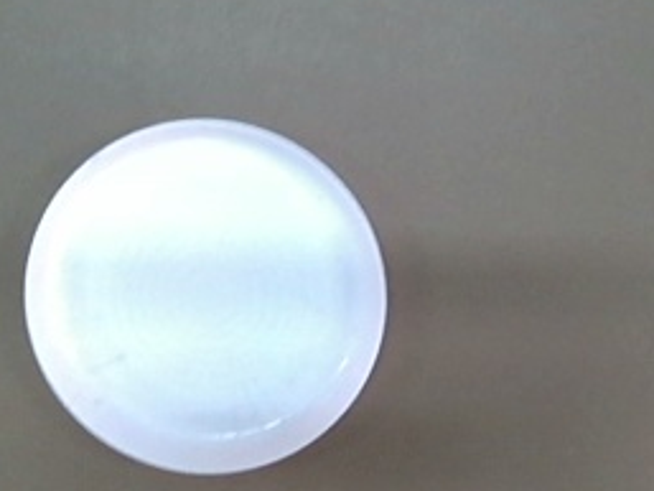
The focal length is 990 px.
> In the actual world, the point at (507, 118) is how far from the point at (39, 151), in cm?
approximately 24.0 centimeters
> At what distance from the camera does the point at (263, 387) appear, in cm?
approximately 52.2 centimeters
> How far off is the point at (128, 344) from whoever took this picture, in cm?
approximately 51.8 centimeters
